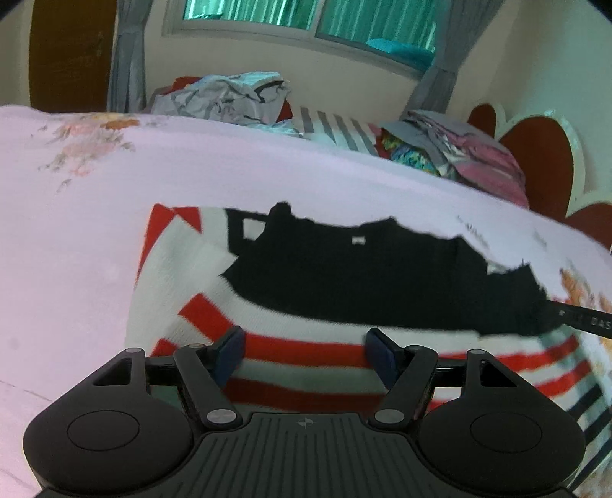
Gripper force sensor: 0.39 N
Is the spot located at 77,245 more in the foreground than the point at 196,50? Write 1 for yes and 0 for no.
1
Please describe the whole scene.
A black two-fingered gripper is over a striped garment lying on a pale pink cloth-covered surface. Behind it are piles of clothes and fabric, with brown heart shapes edged in white on the right. A window with curtains and a brown door are at the back of the room.
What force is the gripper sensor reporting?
The gripper force sensor reports 0.39 N.
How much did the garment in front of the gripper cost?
Can't tell from the photo.
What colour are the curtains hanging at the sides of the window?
Grey.
